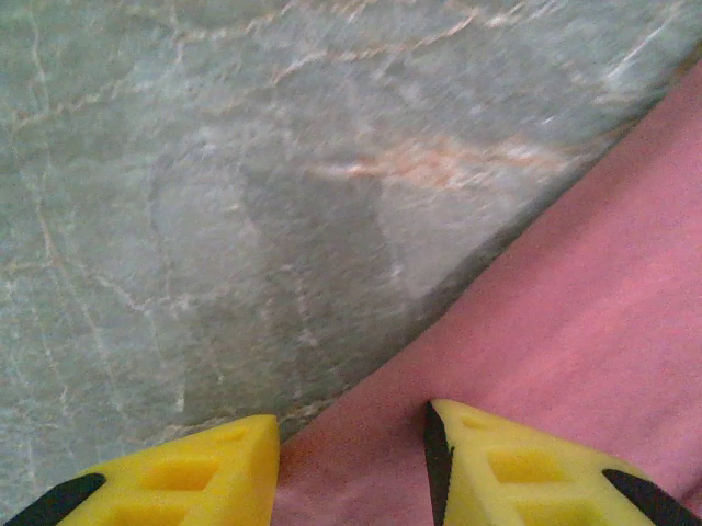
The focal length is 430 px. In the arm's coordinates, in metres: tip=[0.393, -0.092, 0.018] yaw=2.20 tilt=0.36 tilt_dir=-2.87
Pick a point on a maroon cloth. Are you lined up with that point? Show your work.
Maroon cloth: pixel (574, 340)
Spot straight below the gripper: (350, 421)
Error right in the picture ≈ 0.050 m
Error up in the picture ≈ 0.017 m
Picture right, in the arm's axes = (cos(yaw), sin(yaw)) = (cos(2.20), sin(2.20)) = (-0.589, 0.808)
Picture up, in the arm's axes = (-sin(yaw), cos(yaw)) = (-0.808, -0.589)
Move = error right * picture right + error up * picture up = 0.050 * (-0.589, 0.808) + 0.017 * (-0.808, -0.589) = (-0.043, 0.030) m
New position = tip + move = (0.393, -0.092) + (-0.043, 0.030) = (0.350, -0.062) m
Length of the move = sqrt((-0.043)^2 + 0.030^2) = 0.052 m
Lined up (within 0.02 m)? 0.052 >= 0.02, so no
